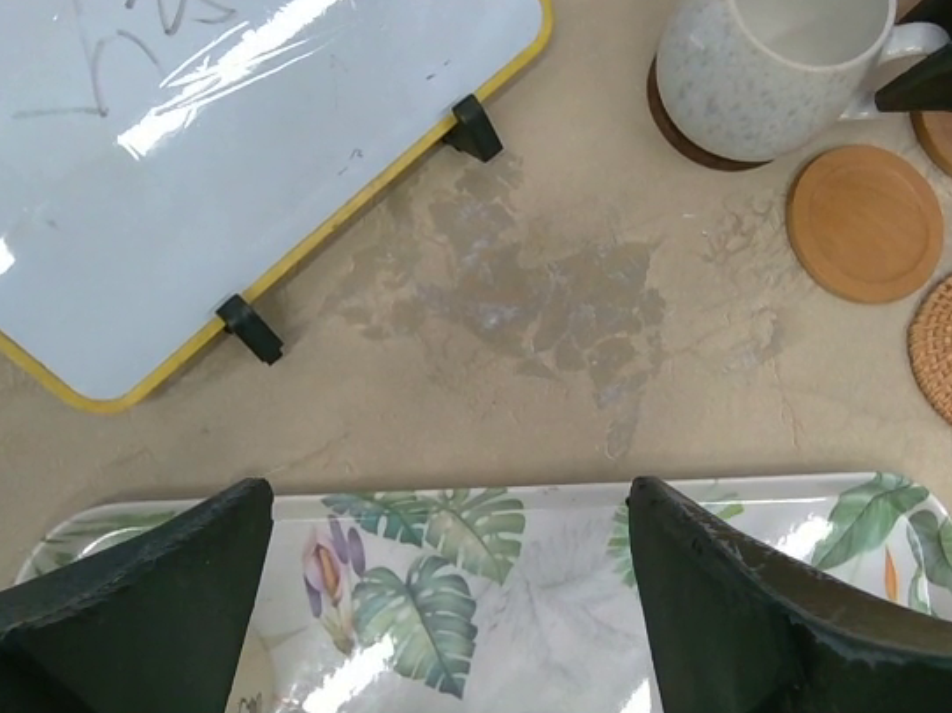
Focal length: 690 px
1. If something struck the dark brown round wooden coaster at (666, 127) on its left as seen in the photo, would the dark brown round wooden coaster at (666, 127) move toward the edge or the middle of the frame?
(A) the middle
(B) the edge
(B) the edge
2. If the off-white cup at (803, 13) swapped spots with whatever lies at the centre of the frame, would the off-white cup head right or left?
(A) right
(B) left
(B) left
